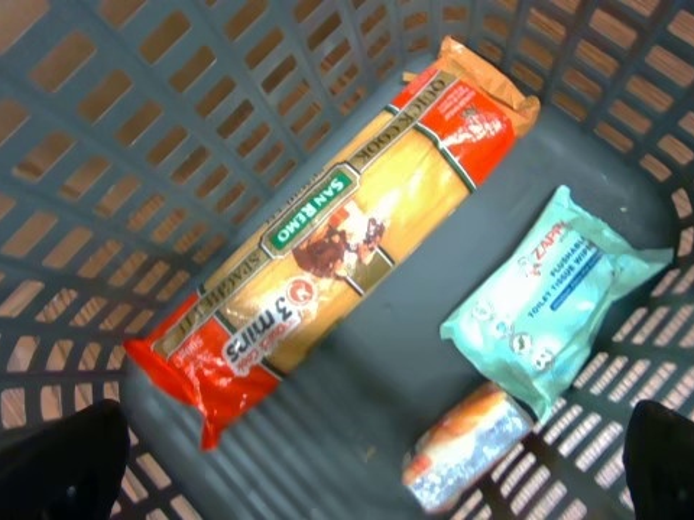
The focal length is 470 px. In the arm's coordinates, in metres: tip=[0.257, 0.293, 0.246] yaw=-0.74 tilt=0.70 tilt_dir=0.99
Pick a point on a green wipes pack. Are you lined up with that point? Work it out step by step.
Green wipes pack: pixel (522, 327)
Going straight down, the gripper lands at: (411, 388)
Gap right in the image ≈ 0.070 m
Gap up in the image ≈ 0.038 m
Image right, in the arm's axes = (cos(yaw), sin(yaw)) = (cos(-0.74), sin(-0.74)) = (0.738, -0.674)
Image up, in the arm's axes = (-sin(yaw), cos(yaw)) = (0.674, 0.738)
Move = gap right * image right + gap up * image up = 0.070 * (0.738, -0.674) + 0.038 * (0.674, 0.738) = (0.077, -0.019) m
Target = tip + move = (0.257, 0.293) + (0.077, -0.019) = (0.334, 0.274) m
Distance to move = sqrt(0.077^2 + (-0.019)^2) = 0.079 m
Lined up (within 0.02 m)? 0.079 >= 0.02, so no
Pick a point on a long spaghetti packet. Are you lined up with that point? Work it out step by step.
Long spaghetti packet: pixel (291, 282)
Going straight down, the gripper lands at: (411, 388)
Gap right in the image ≈ -0.075 m
Gap up in the image ≈ 0.067 m
Image right, in the arm's axes = (cos(yaw), sin(yaw)) = (cos(-0.74), sin(-0.74)) = (0.738, -0.674)
Image up, in the arm's axes = (-sin(yaw), cos(yaw)) = (0.674, 0.738)
Move = gap right * image right + gap up * image up = -0.075 * (0.738, -0.674) + 0.067 * (0.674, 0.738) = (-0.010, 0.100) m
Target = tip + move = (0.257, 0.293) + (-0.010, 0.100) = (0.247, 0.393) m
Distance to move = sqrt((-0.010)^2 + 0.100^2) = 0.100 m
Lined up (within 0.02 m)? 0.100 >= 0.02, so no
